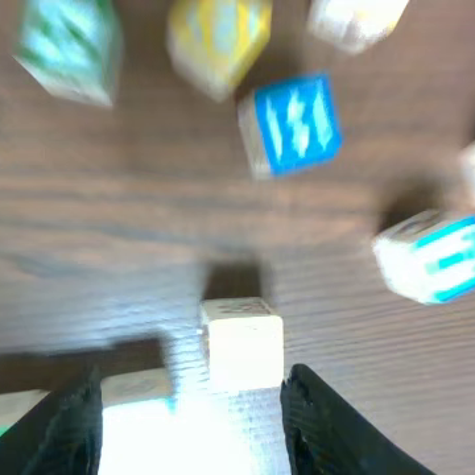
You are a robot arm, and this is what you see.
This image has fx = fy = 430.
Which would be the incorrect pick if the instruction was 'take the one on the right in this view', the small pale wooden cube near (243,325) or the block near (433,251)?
the small pale wooden cube

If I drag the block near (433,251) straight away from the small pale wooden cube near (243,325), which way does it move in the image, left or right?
right

